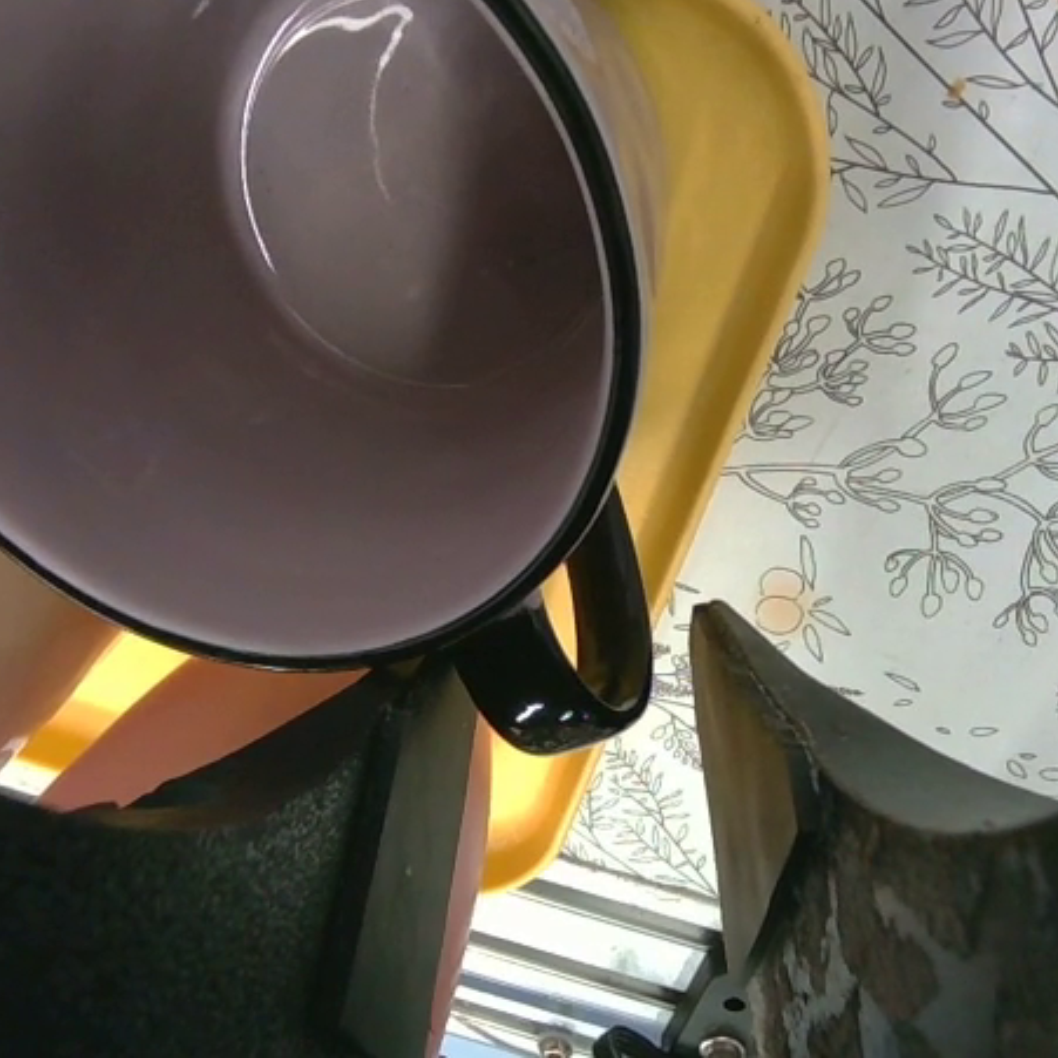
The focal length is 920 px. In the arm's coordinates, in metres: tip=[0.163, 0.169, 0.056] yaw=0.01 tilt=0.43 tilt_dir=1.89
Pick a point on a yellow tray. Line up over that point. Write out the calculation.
Yellow tray: at (740, 113)
Where the gripper would land: (585, 620)
Error right in the picture ~ 0.021 m
Error up in the picture ~ 0.074 m
Picture right, in the arm's axes = (cos(yaw), sin(yaw)) = (cos(0.01), sin(0.01)) = (1.000, 0.010)
Picture up, in the arm's axes = (-sin(yaw), cos(yaw)) = (-0.010, 1.000)
Move = error right * picture right + error up * picture up = 0.021 * (1.000, 0.010) + 0.074 * (-0.010, 1.000) = (0.020, 0.074) m
Goal = tip + move = (0.163, 0.169) + (0.020, 0.074) = (0.183, 0.243) m
Length of the move = sqrt(0.020**2 + 0.074**2) = 0.077 m
Already lined up (within 0.02 m)? 0.077 >= 0.02, so no
